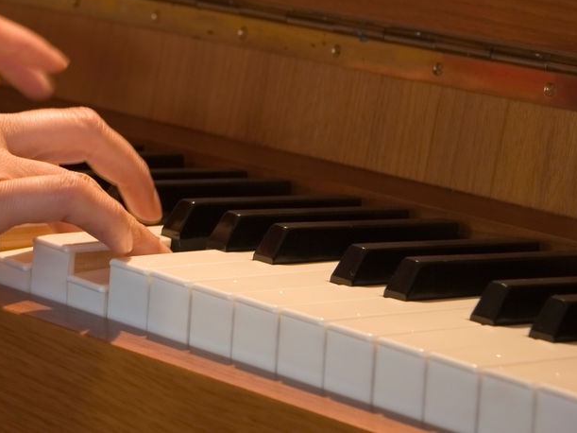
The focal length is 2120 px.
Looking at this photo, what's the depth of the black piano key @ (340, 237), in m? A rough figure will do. Approx. 0.78m
